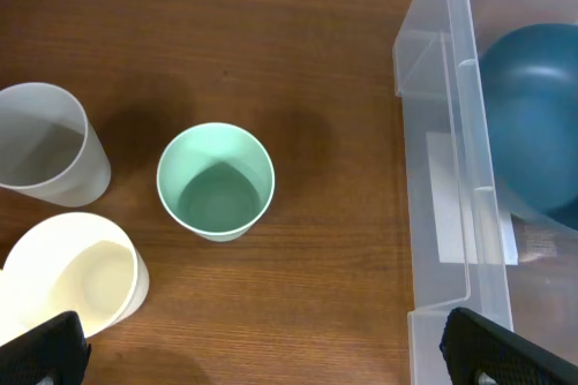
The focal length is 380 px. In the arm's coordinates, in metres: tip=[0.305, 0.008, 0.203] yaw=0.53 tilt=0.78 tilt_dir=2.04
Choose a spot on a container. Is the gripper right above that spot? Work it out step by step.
Container: at (553, 293)
Where the gripper would land: (250, 325)
Gap right in the picture ≈ 0.262 m
Gap up in the picture ≈ 0.027 m
Picture right, in the arm's axes = (cos(yaw), sin(yaw)) = (cos(0.53), sin(0.53)) = (0.863, 0.506)
Picture up, in the arm's axes = (-sin(yaw), cos(yaw)) = (-0.506, 0.863)
Move = gap right × picture right + gap up × picture up = 0.262 × (0.863, 0.506) + 0.027 × (-0.506, 0.863) = (0.212, 0.156) m
Goal = tip + move = (0.305, 0.008) + (0.212, 0.156) = (0.517, 0.164) m
Length of the move = √(0.212² + 0.156²) = 0.263 m
Lined up (within 0.02 m)? 0.263 ≥ 0.02, so no
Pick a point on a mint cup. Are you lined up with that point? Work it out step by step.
Mint cup: at (215, 167)
Where the gripper would land: (250, 325)
Gap right in the picture ≈ -0.033 m
Gap up in the picture ≈ 0.125 m
Picture right, in the arm's axes = (cos(yaw), sin(yaw)) = (cos(0.53), sin(0.53)) = (0.863, 0.506)
Picture up, in the arm's axes = (-sin(yaw), cos(yaw)) = (-0.506, 0.863)
Move = gap right × picture right + gap up × picture up = -0.033 × (0.863, 0.506) + 0.125 × (-0.506, 0.863) = (-0.092, 0.091) m
Goal = tip + move = (0.305, 0.008) + (-0.092, 0.091) = (0.213, 0.099) m
Length of the move = √((-0.092)² + 0.091²) = 0.129 m
Lined up (within 0.02 m)? 0.129 ≥ 0.02, so no
